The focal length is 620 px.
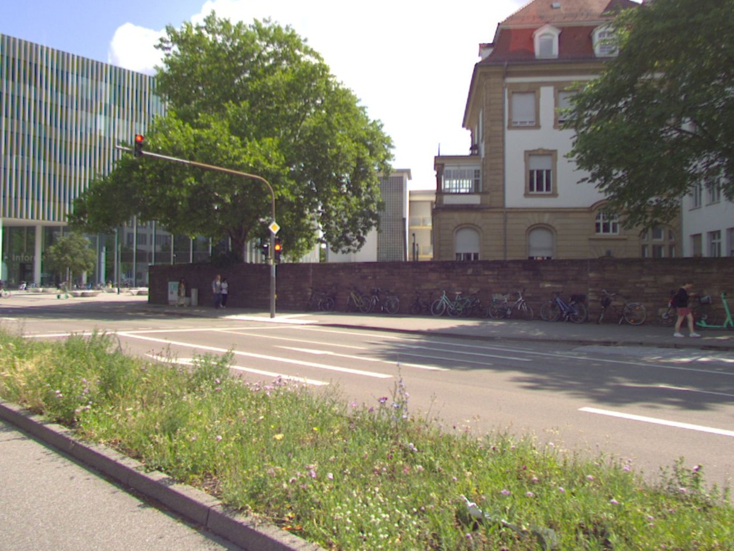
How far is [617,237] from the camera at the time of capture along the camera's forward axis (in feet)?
128

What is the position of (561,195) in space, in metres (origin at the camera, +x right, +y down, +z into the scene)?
(12.41, -4.99, 39.68)

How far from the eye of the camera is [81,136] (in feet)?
242

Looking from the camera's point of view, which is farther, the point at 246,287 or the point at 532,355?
the point at 246,287

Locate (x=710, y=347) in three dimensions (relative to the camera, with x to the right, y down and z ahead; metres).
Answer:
(8.78, 1.78, 16.11)

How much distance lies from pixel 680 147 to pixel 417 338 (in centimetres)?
928

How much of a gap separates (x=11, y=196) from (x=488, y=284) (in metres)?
62.6

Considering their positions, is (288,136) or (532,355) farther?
(288,136)

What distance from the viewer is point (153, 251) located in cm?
7695

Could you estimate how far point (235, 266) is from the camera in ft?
108

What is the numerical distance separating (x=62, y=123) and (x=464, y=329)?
2674 inches

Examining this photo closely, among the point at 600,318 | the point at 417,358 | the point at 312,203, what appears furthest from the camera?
the point at 312,203

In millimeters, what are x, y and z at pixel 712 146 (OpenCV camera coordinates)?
(11832, -4301, 21401)

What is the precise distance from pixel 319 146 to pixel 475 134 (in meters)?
21.4

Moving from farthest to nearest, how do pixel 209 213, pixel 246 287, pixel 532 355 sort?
pixel 246 287, pixel 209 213, pixel 532 355

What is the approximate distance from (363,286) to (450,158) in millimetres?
20146

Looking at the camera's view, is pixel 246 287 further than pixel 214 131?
Yes

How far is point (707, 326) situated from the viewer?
19.3 m

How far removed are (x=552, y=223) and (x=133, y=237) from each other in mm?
55769

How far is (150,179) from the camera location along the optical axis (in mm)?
28170

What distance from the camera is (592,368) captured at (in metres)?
11.9

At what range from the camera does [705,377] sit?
36.6 feet

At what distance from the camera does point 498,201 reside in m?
39.9
